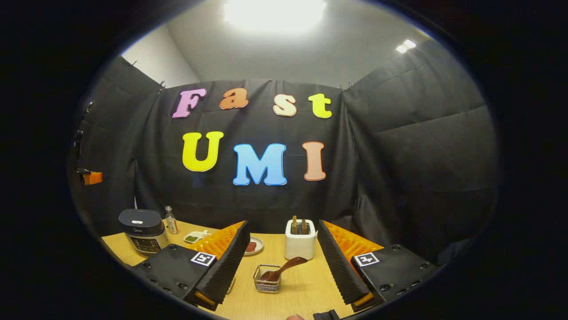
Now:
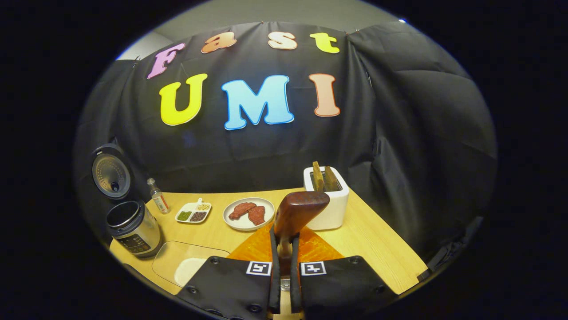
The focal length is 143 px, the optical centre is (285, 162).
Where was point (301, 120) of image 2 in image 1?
[293, 182]
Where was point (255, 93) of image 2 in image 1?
[259, 158]
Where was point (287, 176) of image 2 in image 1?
[277, 225]
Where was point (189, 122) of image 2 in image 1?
[206, 172]
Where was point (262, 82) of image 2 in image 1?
[265, 148]
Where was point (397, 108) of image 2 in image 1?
[374, 168]
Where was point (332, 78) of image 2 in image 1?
[321, 145]
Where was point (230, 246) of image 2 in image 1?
hidden
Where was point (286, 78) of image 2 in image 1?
[284, 147]
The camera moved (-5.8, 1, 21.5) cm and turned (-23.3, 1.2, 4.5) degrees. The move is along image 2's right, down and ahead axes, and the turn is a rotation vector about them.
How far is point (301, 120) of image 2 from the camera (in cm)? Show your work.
Match in image 1: (293, 182)
Lens distortion: too large to triangulate
Depth ≈ 76.7 cm
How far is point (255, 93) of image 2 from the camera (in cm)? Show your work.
Match in image 1: (259, 158)
Lens distortion: too large to triangulate
Depth ≈ 68.3 cm
